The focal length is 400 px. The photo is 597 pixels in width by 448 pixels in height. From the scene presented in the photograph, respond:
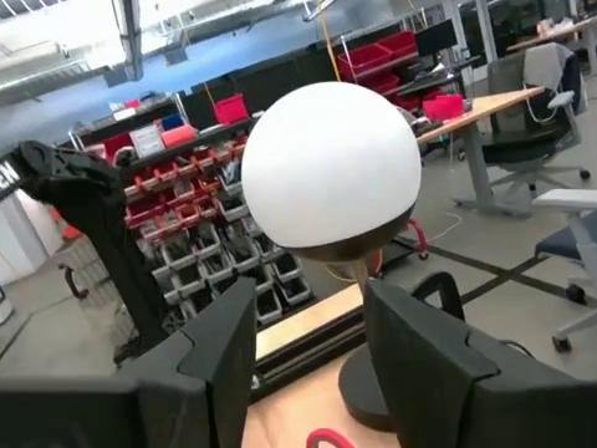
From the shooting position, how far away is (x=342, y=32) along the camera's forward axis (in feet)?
16.442

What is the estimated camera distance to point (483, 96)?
326.8 centimetres

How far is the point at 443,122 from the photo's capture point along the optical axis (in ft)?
8.505

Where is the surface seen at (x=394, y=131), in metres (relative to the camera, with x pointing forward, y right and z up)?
(0.408, 0.095, 0.092)

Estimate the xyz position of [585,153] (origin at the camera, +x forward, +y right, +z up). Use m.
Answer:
(3.413, 2.322, 0.571)

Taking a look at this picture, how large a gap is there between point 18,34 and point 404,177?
4.574m

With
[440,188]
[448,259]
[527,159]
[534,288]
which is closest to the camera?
[534,288]

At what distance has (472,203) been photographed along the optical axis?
127.96 inches

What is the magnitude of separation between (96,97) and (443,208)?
418.9 centimetres

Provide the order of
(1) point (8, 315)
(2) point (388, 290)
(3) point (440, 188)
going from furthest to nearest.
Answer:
(1) point (8, 315) → (3) point (440, 188) → (2) point (388, 290)

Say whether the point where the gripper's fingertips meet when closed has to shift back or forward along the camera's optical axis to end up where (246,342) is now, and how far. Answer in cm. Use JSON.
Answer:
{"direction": "back", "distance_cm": 2.5}

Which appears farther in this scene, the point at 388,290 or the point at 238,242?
the point at 238,242

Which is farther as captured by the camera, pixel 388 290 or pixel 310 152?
pixel 310 152

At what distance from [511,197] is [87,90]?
4717mm

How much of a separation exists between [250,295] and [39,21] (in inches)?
181.03

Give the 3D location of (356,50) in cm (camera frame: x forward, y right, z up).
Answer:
(474.7, 66.8, 202.9)

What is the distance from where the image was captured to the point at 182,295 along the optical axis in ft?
6.956

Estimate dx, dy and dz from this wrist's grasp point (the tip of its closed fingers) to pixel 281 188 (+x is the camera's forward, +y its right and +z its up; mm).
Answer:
(292, -20, 54)

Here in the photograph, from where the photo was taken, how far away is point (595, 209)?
125.4cm

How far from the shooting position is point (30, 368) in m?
2.971

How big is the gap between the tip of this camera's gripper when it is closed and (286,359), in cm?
58.4

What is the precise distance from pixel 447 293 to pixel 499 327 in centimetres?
135.4

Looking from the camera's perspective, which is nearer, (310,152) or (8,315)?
(310,152)

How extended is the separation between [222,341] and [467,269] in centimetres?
253.7

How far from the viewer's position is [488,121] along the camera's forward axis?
3275 millimetres

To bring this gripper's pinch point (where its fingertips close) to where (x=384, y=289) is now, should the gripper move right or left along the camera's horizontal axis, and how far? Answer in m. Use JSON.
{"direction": "right", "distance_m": 0.018}

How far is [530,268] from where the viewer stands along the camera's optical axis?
2.207 m
